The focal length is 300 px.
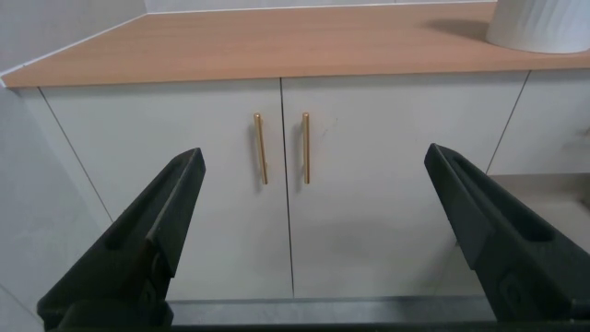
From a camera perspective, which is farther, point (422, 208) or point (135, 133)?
point (422, 208)

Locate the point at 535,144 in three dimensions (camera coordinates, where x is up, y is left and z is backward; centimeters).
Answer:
(4.6, -44.7, -55.6)

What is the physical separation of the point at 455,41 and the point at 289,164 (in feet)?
1.233

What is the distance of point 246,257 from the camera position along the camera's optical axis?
0.747 m

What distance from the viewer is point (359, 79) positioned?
47.1 centimetres

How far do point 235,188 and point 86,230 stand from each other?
33.8 cm

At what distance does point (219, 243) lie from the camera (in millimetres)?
712

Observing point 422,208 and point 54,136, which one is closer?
point 54,136

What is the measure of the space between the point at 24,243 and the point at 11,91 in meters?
0.251

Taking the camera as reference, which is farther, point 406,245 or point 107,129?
point 406,245

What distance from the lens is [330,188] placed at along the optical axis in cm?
61.2

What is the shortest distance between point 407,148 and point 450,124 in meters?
0.080

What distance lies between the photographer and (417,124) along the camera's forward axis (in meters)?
0.523

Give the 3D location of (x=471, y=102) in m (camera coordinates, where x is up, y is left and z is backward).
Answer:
(0.111, -0.295, -0.501)

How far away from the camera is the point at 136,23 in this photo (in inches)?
31.25

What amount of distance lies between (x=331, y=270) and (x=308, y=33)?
1.886ft

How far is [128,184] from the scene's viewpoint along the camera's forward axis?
1.966 feet

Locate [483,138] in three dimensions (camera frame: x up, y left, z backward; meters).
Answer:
(0.055, -0.343, -0.546)

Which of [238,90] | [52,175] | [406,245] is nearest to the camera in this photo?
[238,90]

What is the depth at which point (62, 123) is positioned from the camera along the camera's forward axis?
0.518m

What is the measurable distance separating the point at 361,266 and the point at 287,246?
0.211m

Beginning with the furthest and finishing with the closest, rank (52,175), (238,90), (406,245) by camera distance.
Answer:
(406,245) > (52,175) > (238,90)

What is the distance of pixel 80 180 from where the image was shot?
59.4 centimetres
